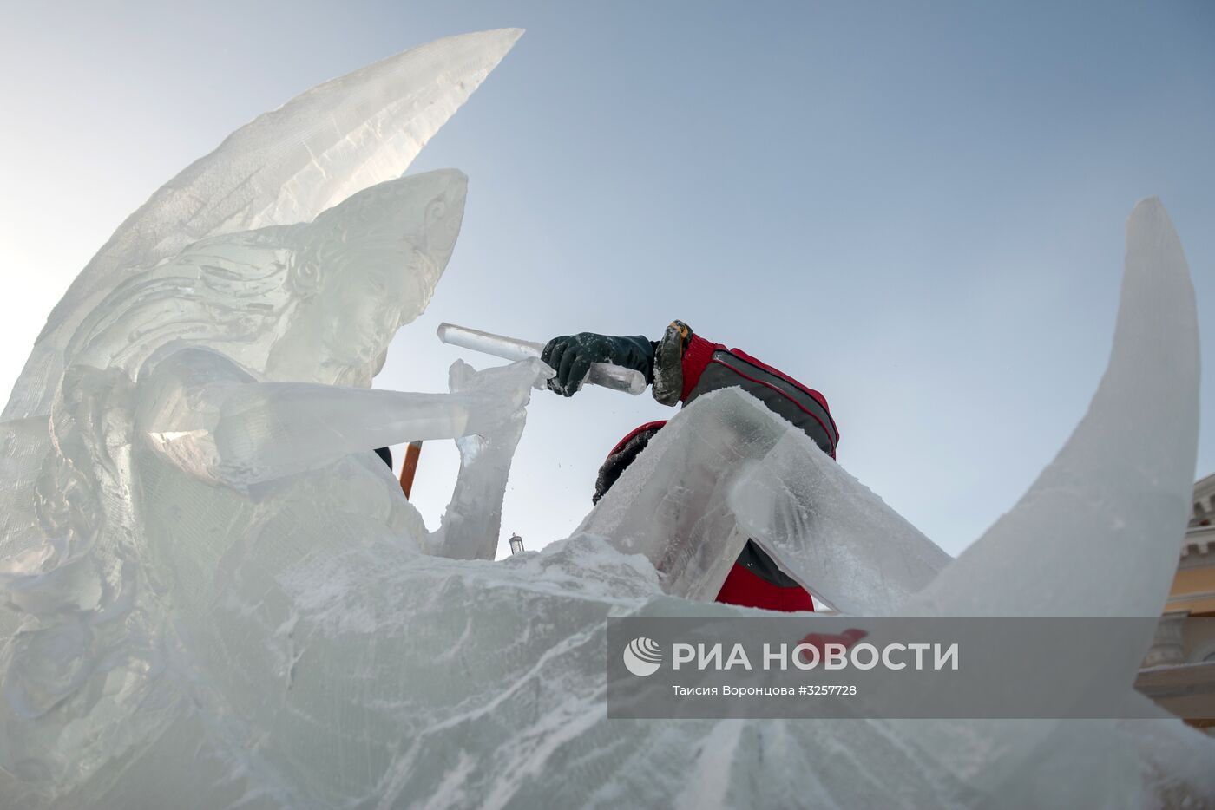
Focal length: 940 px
### The translucent ice wing at (281, 173) from the red jacket sleeve at (744, 372), distance? Tell me briefly.
Around 2.5 feet, point to point.

### I'd like the distance from the camera to the black glove. Tell me briefly.
Roughly 4.8 feet from the viewpoint.

### Estimate the depth separation of the red jacket sleeve at (744, 372) relative to the point at (453, 609). Tell me briefly.
Just about 2.2 feet.

### Which is farther out, the translucent ice wing at (281, 173) or the person in red jacket? Tell me briefly.
The person in red jacket is further.

